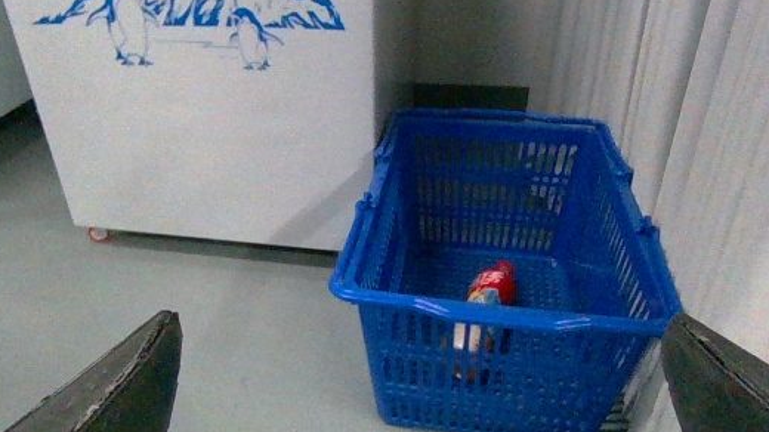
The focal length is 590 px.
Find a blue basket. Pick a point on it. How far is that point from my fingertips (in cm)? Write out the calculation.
Where the fingertips would meet: pixel (415, 334), depth ≈ 10.0 cm
Blue basket: pixel (546, 395), depth ≈ 62.9 cm
Forward = object depth - fingertip depth = 62.9 - 10.0 = 52.9 cm
Right of the fingertips ≈ 18.2 cm
Down from the fingertips ≈ 18.5 cm
Distance = sqrt(forward^2 + right^2 + down^2) = sqrt(52.9^2 + 18.2^2 + 18.5^2) = 58.9 cm
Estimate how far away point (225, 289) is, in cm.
91.2
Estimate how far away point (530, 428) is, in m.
0.668
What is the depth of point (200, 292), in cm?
90.5
